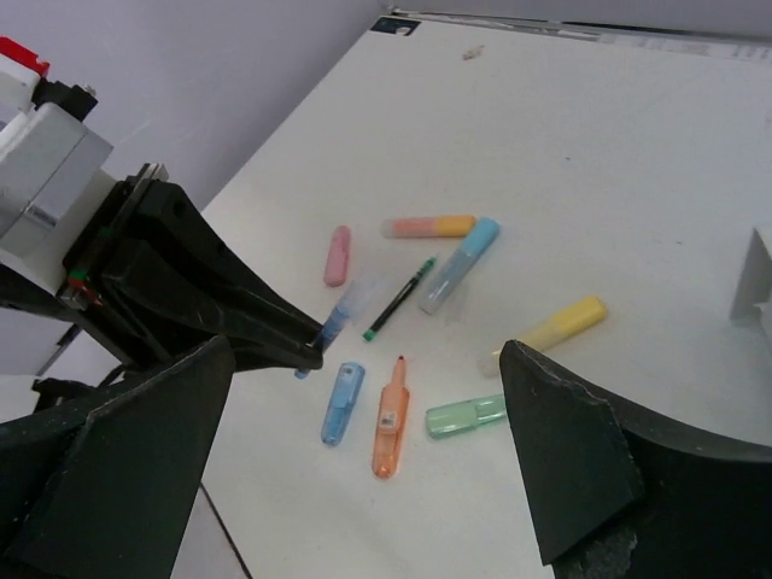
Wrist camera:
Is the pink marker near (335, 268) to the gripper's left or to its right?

left

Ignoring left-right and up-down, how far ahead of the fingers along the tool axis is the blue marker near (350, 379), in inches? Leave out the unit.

6

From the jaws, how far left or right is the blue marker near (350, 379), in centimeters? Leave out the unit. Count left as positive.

3

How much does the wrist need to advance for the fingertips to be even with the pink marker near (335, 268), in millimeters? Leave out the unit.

307

